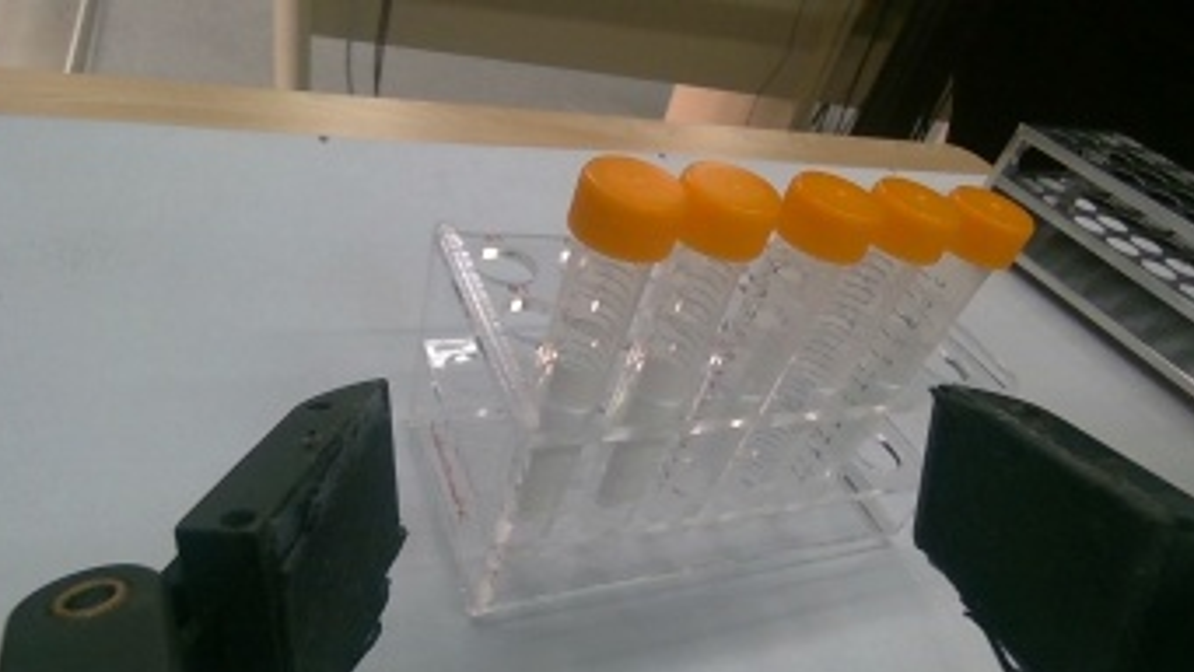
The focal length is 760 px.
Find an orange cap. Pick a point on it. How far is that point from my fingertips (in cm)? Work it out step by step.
Where the fingertips would meet: pixel (648, 433), depth ≈ 11.2 cm
Orange cap: pixel (625, 218), depth ≈ 13.5 cm
Ahead = object depth - fingertip depth = 13.5 - 11.2 = 2.3 cm
Right of the fingertips ≈ -0.2 cm
Down from the fingertips ≈ -3.8 cm
Total distance = √(ahead² + right² + down²) = √(2.3² + (-0.2)² + (-3.8)²) = 4.4 cm
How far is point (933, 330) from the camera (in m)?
0.193
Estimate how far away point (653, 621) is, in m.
0.217
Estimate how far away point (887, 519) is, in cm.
27.3
